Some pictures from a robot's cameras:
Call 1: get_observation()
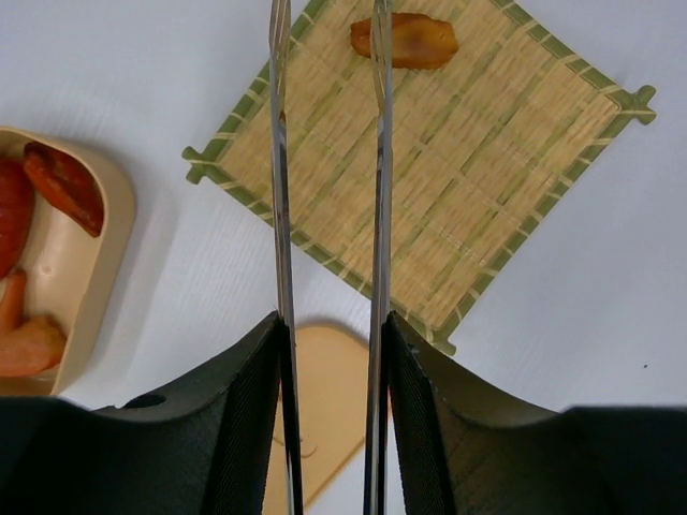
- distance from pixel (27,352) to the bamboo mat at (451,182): 31.8 cm
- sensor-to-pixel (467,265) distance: 29.7 cm
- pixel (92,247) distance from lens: 29.7 cm
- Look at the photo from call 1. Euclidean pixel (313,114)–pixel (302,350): 16.7 cm
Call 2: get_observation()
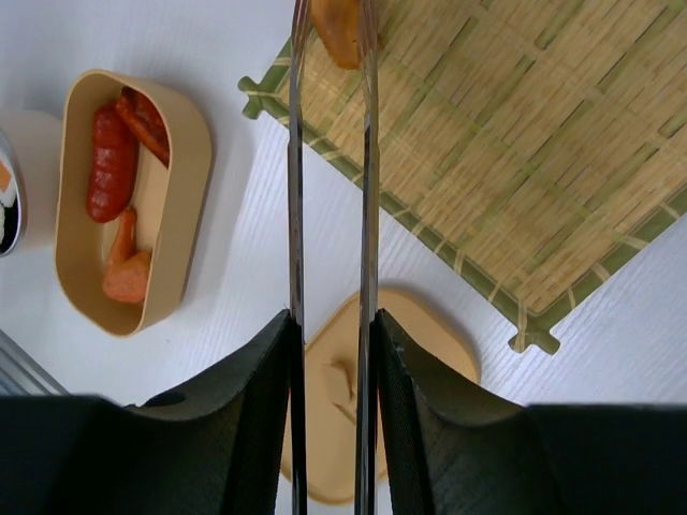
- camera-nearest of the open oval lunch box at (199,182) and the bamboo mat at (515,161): the bamboo mat
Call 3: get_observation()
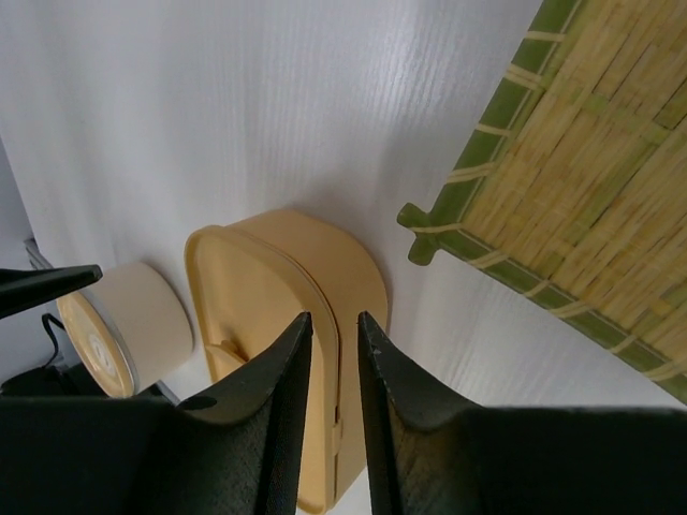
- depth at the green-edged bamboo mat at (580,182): 12.9 cm
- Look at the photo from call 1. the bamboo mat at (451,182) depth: 29.1 cm
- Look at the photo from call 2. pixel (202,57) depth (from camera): 27.8 cm
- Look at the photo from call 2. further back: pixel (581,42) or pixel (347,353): pixel (347,353)
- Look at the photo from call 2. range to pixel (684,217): 19.1 cm
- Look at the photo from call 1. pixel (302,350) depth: 31.1 cm
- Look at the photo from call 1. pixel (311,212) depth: 29.1 cm
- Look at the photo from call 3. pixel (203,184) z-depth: 28.2 cm
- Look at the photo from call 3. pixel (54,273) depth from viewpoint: 16.6 cm
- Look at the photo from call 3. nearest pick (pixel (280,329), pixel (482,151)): pixel (482,151)
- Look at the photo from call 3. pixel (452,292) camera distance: 18.6 cm
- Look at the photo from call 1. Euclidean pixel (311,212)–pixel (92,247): 15.9 cm
